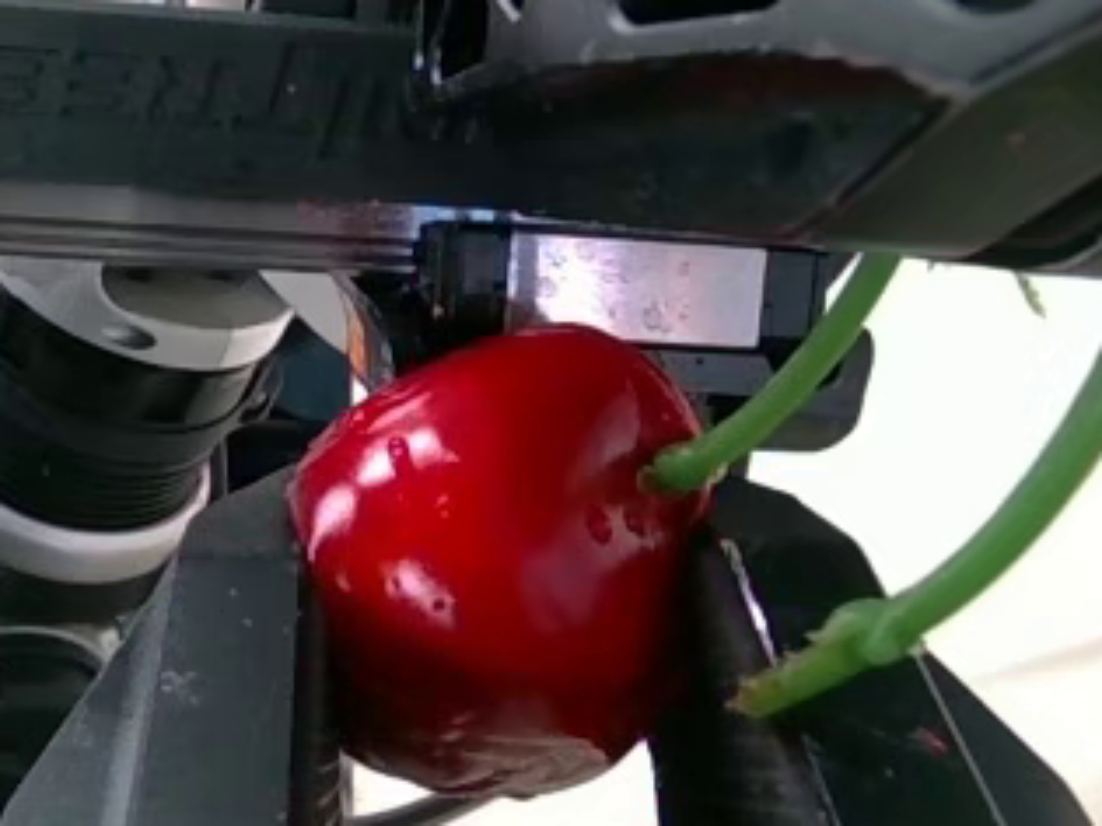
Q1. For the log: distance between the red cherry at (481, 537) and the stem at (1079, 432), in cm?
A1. 3.0 cm

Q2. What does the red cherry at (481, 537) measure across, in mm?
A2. 22 mm

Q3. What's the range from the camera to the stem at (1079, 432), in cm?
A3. 6.1 cm

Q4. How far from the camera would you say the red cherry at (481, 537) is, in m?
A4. 0.075 m

